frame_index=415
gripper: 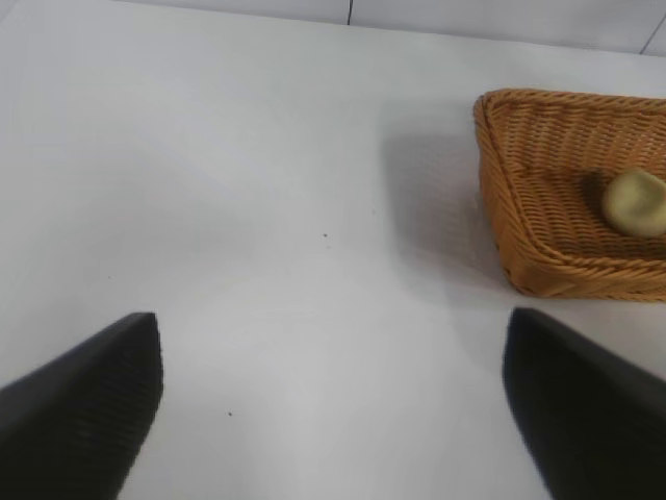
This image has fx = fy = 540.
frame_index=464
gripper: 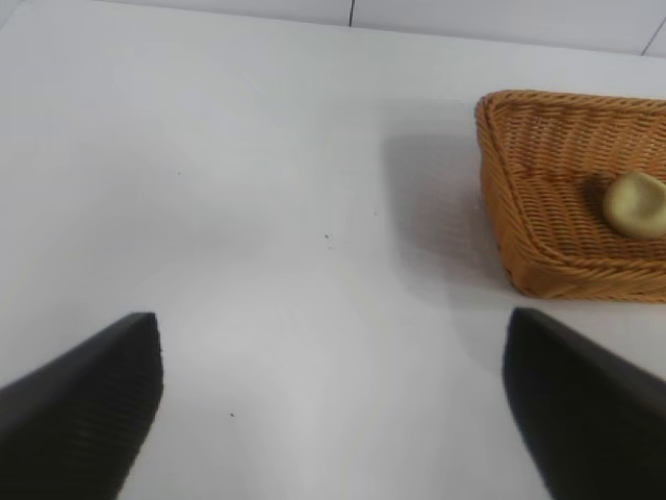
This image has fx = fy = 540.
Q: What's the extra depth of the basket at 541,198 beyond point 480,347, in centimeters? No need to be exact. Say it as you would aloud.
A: Nine centimetres
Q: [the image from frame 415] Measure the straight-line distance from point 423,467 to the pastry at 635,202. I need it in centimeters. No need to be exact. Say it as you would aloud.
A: Twenty-nine centimetres
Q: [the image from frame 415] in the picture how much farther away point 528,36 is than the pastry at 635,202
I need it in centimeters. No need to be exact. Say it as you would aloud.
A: Twenty-three centimetres
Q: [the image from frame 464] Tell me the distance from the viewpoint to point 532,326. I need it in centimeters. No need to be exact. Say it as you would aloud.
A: Eleven centimetres
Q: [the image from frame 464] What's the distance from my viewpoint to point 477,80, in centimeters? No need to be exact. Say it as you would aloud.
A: Sixty-three centimetres
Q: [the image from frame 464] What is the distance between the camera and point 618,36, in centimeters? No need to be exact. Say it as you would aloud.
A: Sixty-nine centimetres
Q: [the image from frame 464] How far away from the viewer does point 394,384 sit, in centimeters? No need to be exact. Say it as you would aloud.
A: Thirty-eight centimetres
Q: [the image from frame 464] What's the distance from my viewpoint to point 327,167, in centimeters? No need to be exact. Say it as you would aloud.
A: Fifty-one centimetres
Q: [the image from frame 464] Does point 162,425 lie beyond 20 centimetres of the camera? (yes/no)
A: Yes
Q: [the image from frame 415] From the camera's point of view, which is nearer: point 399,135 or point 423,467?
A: Point 423,467
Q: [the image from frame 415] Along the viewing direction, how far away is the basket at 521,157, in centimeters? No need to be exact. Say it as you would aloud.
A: Fifty-one centimetres
